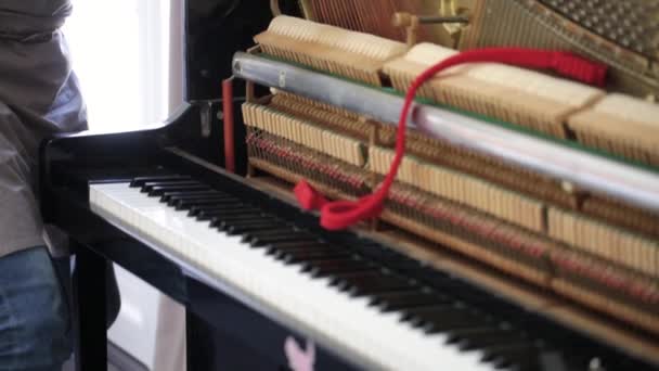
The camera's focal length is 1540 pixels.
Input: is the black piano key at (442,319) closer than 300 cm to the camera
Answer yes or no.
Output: yes
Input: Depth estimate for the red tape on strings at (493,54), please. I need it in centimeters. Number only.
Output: 144.0
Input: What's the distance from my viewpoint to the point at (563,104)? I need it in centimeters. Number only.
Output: 135.6
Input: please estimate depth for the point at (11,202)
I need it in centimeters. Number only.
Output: 180.5
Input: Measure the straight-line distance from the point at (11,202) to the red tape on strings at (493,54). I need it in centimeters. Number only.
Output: 65.5
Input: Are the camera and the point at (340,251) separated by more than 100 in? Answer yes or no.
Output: no
